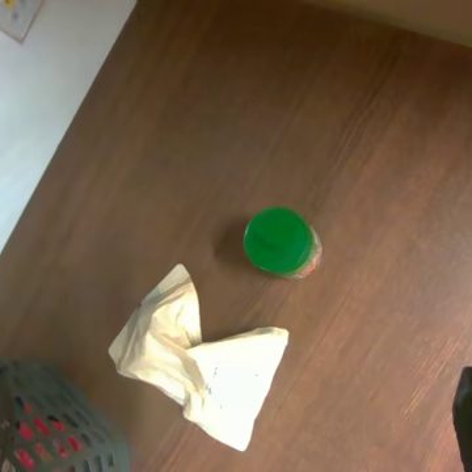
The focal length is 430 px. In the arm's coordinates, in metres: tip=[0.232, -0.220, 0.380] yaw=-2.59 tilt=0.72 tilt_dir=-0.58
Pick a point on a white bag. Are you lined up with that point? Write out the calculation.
White bag: at (213, 375)
Spot straight below the gripper: (368, 339)
Error right in the picture ≈ -0.158 m
Error up in the picture ≈ -0.038 m
Picture right, in the arm's axes = (cos(yaw), sin(yaw)) = (cos(-2.59), sin(-2.59)) = (-0.852, -0.524)
Picture up, in the arm's axes = (-sin(yaw), cos(yaw)) = (0.524, -0.852)
Move = error right × picture right + error up × picture up = -0.158 × (-0.852, -0.524) + (-0.038) × (0.524, -0.852) = (0.115, 0.115) m
Target = tip + move = (0.232, -0.220) + (0.115, 0.115) = (0.347, -0.105) m
Length of the move = √(0.115² + 0.115²) = 0.163 m
Lined up (within 0.02 m)? 0.163 ≥ 0.02, so no
